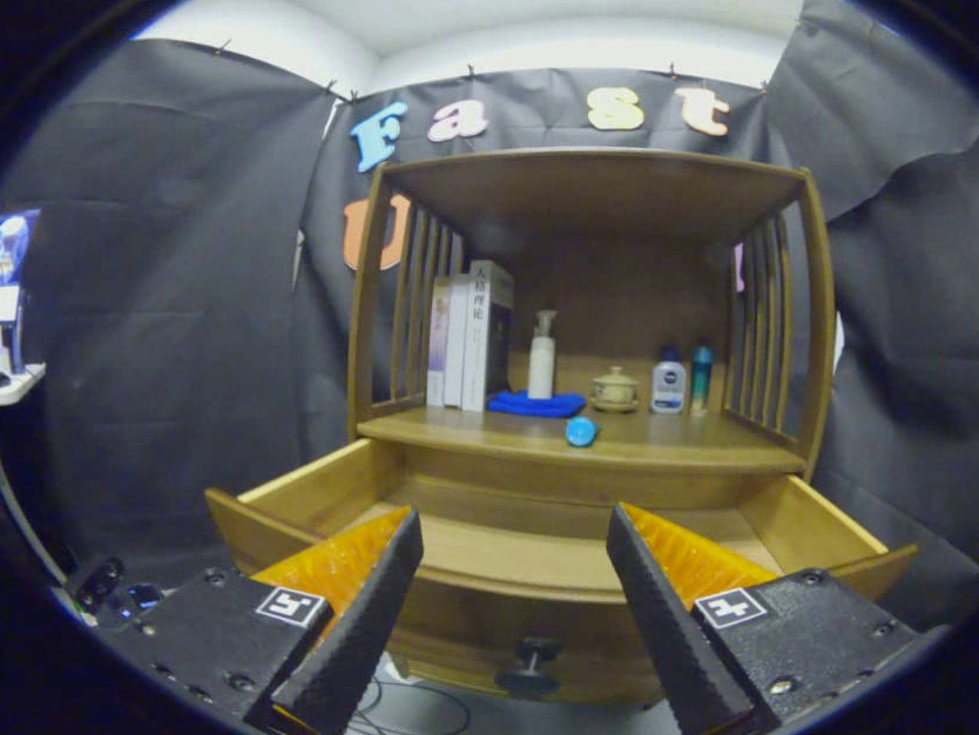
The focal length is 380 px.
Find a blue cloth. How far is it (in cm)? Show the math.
Location: (562, 406)
Edges: (489, 402), (583, 406)
Apparent size = √((583 − 489)² + (406 − 402)²) = 94 px
Actual size ≈ 14.9 cm
Depth = focal length × actual size / apparent size = 380 × 14.9 / 94 = 60.2 cm
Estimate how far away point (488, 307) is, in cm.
57.8
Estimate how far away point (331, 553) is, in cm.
9.6
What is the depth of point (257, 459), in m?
0.985
